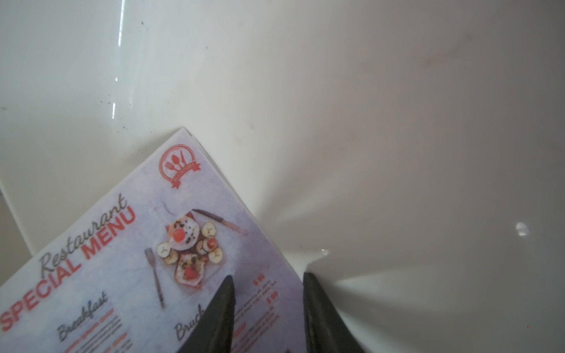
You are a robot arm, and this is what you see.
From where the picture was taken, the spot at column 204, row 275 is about 100 millimetres away.
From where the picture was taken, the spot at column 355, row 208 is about 73 millimetres away.
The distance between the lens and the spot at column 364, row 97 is 60 millimetres.
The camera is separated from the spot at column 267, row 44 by 73 millimetres.
